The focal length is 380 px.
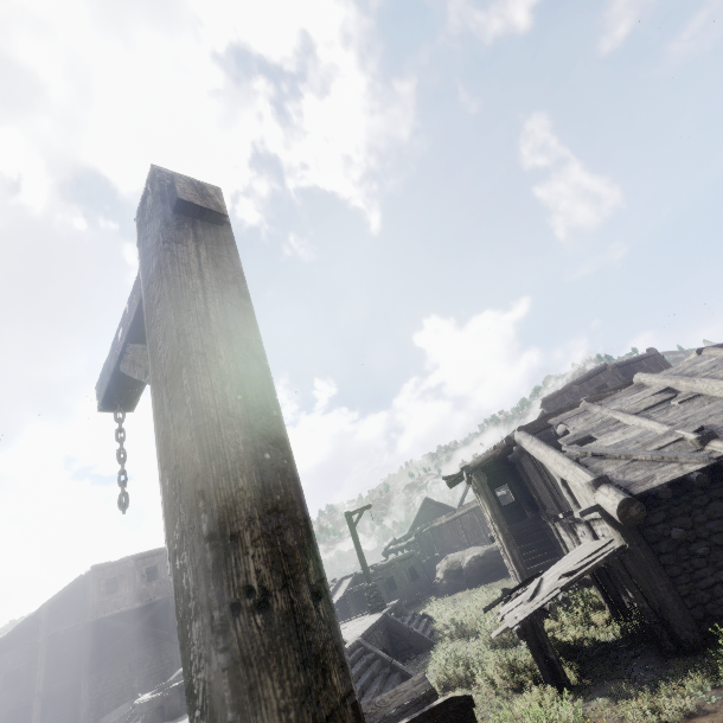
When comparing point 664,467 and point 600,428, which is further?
point 600,428

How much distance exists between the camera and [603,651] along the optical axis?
8.57 metres

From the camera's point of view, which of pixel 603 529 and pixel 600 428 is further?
pixel 600 428

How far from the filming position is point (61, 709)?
24709 mm

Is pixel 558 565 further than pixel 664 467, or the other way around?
pixel 558 565

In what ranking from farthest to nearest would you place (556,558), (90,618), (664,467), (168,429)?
(90,618), (556,558), (664,467), (168,429)

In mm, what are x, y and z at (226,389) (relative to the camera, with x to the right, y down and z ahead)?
(-392, 80, 1092)

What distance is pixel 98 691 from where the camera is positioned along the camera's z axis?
22.8 metres

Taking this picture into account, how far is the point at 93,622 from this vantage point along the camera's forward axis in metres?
23.0

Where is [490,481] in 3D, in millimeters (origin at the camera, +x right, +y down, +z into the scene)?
(6739, 6348, 20096)

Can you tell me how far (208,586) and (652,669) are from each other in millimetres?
9784

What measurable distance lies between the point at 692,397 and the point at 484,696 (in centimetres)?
965

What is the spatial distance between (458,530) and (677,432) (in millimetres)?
32298

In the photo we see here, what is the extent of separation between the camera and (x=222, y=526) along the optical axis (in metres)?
0.87

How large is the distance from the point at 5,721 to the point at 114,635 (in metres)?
7.47

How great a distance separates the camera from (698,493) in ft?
27.2

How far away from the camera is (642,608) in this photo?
7.68 m

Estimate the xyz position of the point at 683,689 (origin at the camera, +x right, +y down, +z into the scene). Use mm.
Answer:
(5123, 5231, 6115)

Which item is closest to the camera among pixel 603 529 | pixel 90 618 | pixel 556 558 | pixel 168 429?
pixel 168 429

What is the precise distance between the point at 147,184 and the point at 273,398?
1.09m

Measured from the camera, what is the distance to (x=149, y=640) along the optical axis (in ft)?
83.4

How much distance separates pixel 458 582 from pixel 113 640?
76.1 feet

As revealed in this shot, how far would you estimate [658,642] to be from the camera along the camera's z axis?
7948 millimetres
